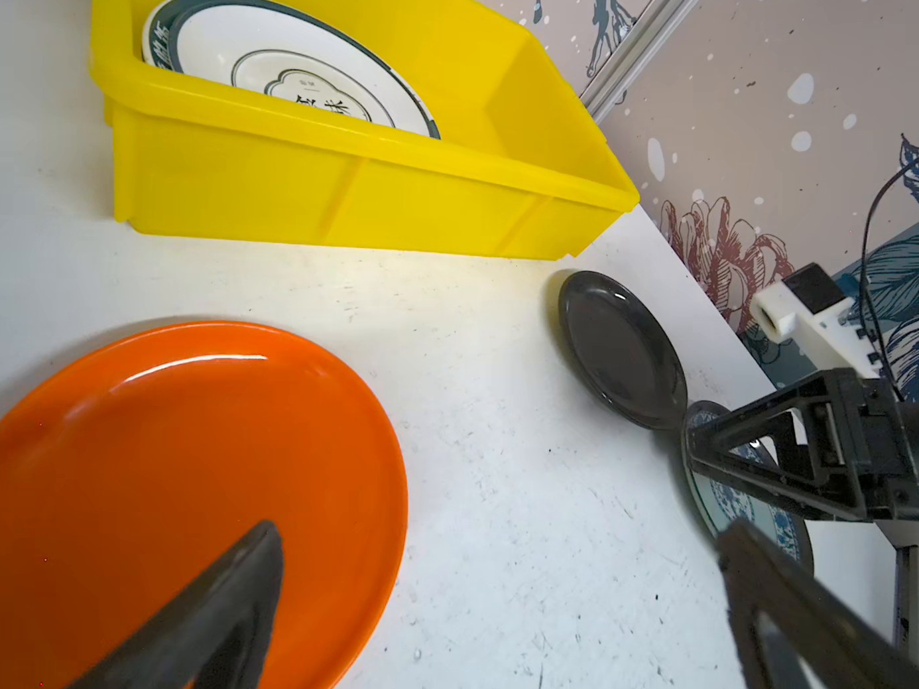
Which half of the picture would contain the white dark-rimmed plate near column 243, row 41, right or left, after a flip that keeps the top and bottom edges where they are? right
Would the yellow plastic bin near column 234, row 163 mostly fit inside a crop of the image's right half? no
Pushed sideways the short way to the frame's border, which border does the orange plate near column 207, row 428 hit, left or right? left
